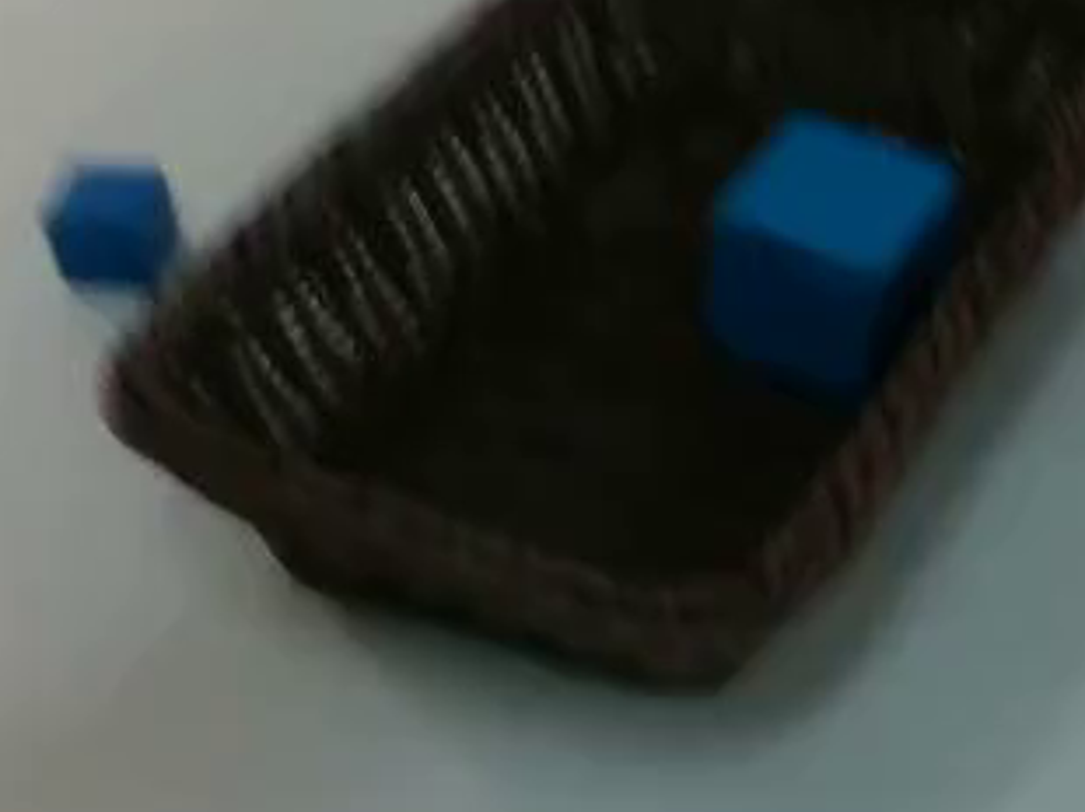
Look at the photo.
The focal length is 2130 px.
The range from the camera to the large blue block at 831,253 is 54 cm.
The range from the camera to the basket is 61 cm.
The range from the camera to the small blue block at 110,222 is 63 cm.
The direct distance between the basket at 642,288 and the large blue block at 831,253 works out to 9 cm.
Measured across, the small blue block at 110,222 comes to 4 cm.
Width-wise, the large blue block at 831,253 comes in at 6 cm.
